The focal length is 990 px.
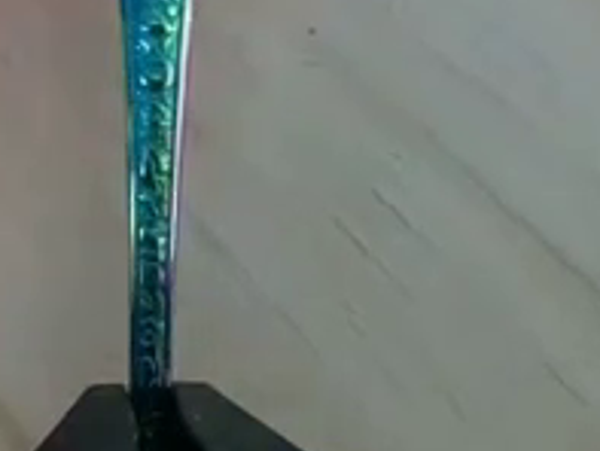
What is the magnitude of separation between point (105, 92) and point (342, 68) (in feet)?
0.10

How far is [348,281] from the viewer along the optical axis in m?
0.12

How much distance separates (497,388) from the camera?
0.11 m

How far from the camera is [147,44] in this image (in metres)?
0.09

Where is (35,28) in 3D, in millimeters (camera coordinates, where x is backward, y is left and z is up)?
(-127, 35, 26)

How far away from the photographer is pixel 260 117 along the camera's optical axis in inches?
4.70

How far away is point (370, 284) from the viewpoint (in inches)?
4.50

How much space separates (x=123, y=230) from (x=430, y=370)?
0.04m

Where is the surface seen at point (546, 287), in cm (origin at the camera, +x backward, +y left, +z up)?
(-11.1, -2.5, -0.7)

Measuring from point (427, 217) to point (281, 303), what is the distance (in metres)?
0.02

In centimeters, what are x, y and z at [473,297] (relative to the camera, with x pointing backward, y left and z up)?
(-11.2, -1.8, -0.8)

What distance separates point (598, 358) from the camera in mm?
109

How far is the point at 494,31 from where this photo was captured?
11.6 cm

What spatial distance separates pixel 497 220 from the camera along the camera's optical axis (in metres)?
0.11

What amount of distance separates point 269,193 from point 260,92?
0.01 meters

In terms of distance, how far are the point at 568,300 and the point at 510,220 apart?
1.0cm

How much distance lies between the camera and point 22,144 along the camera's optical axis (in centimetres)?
12.5
